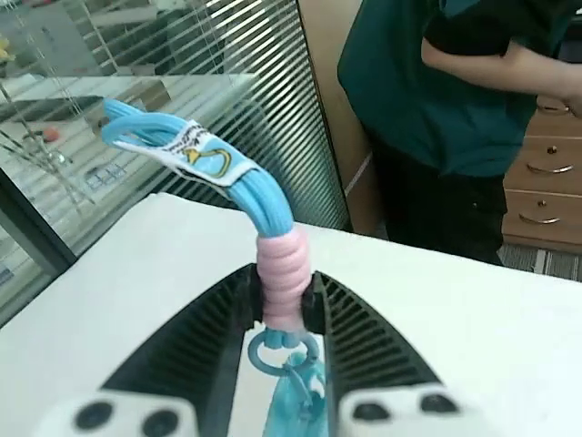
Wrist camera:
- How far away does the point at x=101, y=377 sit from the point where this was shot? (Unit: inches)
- ~18.6 in
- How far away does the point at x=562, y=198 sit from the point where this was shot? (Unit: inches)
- ~45.3 in
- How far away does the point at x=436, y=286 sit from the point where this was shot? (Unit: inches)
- ~17.8 in
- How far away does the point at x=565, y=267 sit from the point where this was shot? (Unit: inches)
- ~48.8 in
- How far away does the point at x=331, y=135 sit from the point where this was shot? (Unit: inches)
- ~47.2 in
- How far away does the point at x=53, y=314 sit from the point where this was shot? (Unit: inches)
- ~22.5 in
